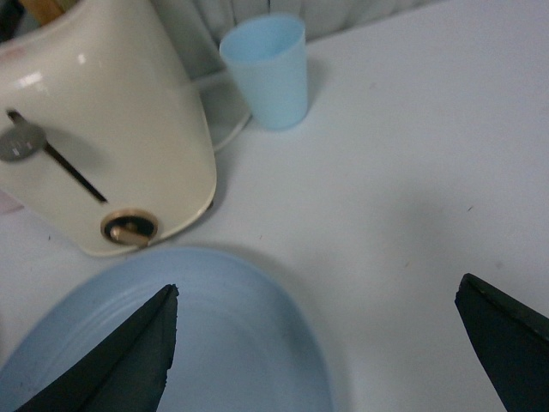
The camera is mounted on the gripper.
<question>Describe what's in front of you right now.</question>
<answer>I see a white tabletop with a cream toaster at the upper left, a light blue cup beside it, and a blue plate in the foreground near my dark gripper fingers.</answer>
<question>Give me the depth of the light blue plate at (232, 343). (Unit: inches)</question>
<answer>8.6 in</answer>
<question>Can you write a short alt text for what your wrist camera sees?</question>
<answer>A toaster, a cup and a plate on a white surface, seen between two dark gripper fingers.</answer>
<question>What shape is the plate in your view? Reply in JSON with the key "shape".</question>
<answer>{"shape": "round"}</answer>
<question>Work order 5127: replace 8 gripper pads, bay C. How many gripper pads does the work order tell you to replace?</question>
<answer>8 gripper pads</answer>
